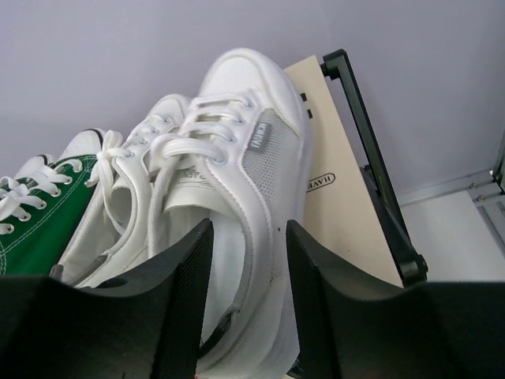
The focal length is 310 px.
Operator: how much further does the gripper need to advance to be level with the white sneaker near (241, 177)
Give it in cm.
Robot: Around 2.6 cm forward.
